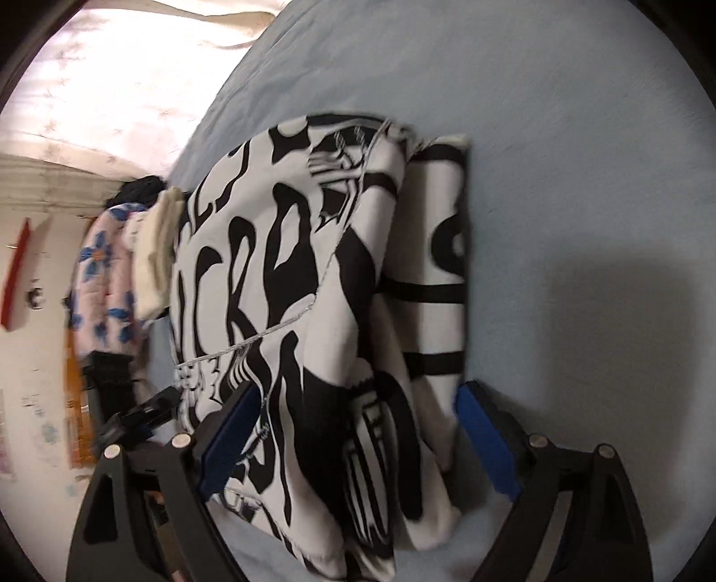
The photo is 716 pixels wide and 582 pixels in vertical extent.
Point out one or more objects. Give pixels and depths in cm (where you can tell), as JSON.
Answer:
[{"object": "folded layers", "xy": [340, 287], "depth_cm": 9.5}, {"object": "floral quilt", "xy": [103, 278]}, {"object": "cream folded garment", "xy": [157, 251], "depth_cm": 47.8}]

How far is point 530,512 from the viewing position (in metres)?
0.04

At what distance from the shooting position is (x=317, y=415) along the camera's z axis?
92 mm

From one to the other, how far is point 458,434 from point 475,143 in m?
0.15

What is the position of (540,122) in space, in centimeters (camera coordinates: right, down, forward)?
(9.8, -10.0, 10.1)

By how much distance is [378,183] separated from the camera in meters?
0.10

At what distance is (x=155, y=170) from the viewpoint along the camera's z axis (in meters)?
1.01

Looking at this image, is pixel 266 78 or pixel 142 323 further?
pixel 142 323

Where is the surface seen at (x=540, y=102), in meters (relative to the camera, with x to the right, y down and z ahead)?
(0.102, -0.116, 0.099)

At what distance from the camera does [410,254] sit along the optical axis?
0.389 ft

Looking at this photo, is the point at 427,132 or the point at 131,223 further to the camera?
the point at 131,223

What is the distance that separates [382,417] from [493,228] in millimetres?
101

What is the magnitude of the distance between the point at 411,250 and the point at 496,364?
0.06 metres

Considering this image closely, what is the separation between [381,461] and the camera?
0.10m

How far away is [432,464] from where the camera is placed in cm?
9.8

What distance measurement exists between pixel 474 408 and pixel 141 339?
49.49 inches

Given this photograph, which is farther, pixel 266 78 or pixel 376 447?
pixel 266 78

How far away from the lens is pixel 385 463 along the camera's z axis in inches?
3.76
